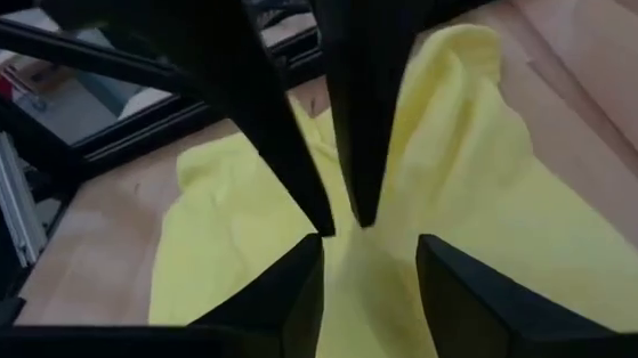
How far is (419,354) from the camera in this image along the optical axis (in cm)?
15.4

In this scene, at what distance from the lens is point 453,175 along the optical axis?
7.77 inches

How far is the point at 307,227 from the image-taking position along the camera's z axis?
23.2 centimetres

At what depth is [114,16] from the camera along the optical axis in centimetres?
6.4

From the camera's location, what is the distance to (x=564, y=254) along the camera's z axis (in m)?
0.158

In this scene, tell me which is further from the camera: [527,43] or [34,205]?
[34,205]

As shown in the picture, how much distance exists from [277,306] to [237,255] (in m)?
0.186

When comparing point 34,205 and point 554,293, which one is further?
point 34,205

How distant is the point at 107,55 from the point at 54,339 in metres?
0.363

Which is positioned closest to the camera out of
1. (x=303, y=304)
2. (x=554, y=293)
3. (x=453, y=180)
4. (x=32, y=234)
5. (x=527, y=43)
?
(x=303, y=304)

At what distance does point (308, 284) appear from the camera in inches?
2.88

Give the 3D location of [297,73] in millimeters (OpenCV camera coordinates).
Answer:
(-21, -103, 362)

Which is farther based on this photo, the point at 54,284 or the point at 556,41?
the point at 54,284

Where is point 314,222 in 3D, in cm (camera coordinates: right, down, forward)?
(-0.1, 1.3, 10.7)

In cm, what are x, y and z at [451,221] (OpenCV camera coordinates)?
(6.8, 2.2, 18.7)

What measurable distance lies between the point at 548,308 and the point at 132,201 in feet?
1.236

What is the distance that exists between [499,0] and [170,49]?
1.079 feet

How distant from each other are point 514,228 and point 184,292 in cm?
20.0

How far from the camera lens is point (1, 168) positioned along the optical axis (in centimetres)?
38.0

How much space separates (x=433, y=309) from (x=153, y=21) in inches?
3.33

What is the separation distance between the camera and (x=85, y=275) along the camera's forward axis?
1.051 ft

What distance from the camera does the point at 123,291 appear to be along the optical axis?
0.933 ft

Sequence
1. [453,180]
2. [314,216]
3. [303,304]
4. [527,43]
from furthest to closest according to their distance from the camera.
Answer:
[527,43] → [453,180] → [314,216] → [303,304]
